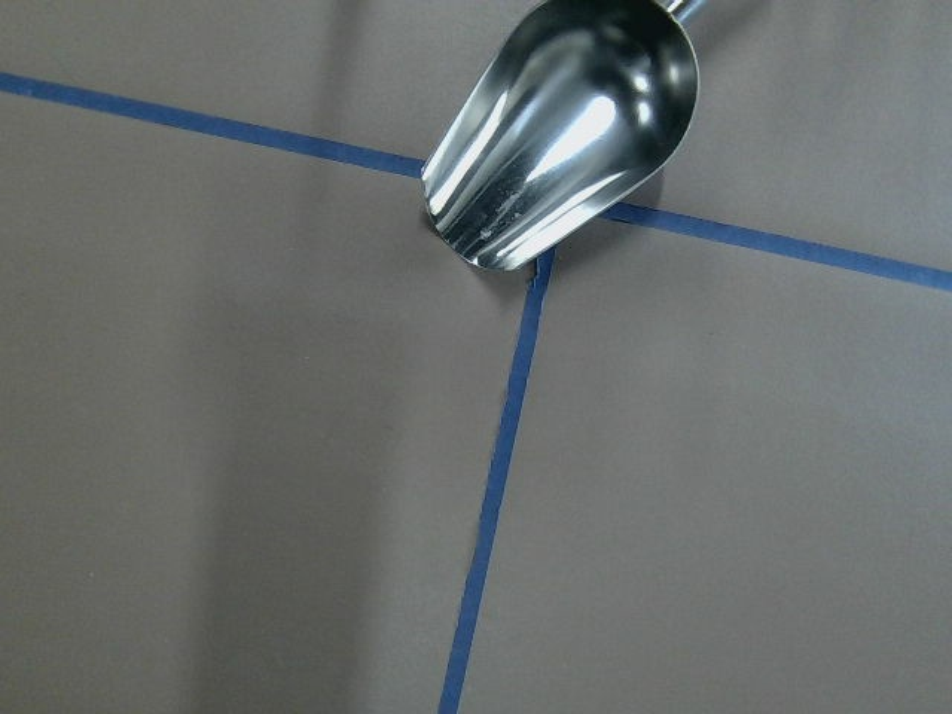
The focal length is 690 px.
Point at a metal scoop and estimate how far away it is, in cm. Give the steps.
Pixel: (565, 119)
Endpoints: (487, 66), (646, 179)
Apparent size = √((646 − 487)² + (179 − 66)²) = 195 px
Physical size ≈ 9.5 cm
Distance from the camera = focal length × physical size ÷ apparent size = 690 × 9.5 ÷ 195 = 33.6 cm
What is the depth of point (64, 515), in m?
0.37
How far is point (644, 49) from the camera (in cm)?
33.3
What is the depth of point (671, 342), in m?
0.37
